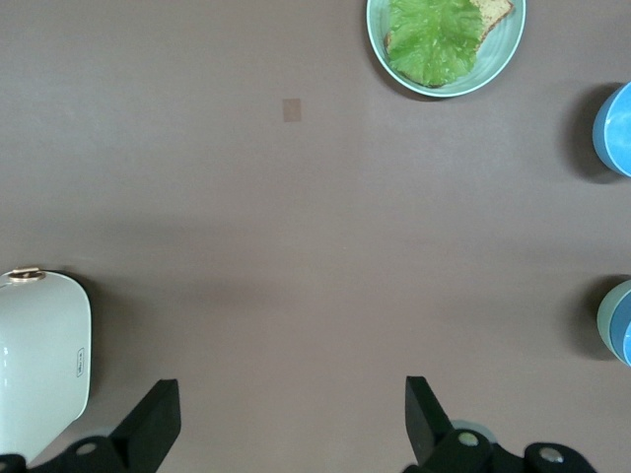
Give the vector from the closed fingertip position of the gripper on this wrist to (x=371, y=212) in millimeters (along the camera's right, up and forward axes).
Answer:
(84, 102, 369)

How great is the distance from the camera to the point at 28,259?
1.762 feet

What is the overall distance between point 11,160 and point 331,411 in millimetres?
579

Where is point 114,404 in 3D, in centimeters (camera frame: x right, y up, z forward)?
(-31.2, -25.1, 58.0)

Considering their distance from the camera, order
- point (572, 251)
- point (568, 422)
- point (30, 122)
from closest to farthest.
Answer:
1. point (30, 122)
2. point (572, 251)
3. point (568, 422)

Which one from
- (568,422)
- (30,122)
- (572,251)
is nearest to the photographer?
(30,122)

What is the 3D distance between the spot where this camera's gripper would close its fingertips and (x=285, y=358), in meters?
0.423

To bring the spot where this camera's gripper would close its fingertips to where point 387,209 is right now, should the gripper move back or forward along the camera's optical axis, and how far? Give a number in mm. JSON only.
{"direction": "forward", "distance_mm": 369}

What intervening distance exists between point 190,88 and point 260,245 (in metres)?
0.229

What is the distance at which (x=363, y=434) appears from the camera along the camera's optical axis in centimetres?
59.4

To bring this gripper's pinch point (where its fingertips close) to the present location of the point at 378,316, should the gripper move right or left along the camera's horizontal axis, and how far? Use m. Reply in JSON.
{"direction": "right", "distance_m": 0.098}

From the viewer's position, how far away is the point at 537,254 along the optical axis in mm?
547

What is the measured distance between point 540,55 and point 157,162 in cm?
53.1

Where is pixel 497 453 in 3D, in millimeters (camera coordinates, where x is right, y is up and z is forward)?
(48, -57, 101)

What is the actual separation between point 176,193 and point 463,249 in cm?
41.0

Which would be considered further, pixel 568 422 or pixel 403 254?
pixel 568 422

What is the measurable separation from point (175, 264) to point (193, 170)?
0.442 ft

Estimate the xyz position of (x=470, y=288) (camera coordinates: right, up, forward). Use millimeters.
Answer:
(222, -69, 555)

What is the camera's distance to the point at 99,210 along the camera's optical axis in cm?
52.7

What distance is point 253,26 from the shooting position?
1.607ft

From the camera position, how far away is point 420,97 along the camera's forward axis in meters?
0.508

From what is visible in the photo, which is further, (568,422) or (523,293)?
(568,422)

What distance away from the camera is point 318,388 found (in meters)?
0.579

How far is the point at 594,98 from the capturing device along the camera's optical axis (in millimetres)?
511

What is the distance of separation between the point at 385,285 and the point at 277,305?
0.519ft

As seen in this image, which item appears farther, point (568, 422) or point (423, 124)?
point (568, 422)

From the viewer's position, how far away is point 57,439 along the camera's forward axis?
58.8 cm
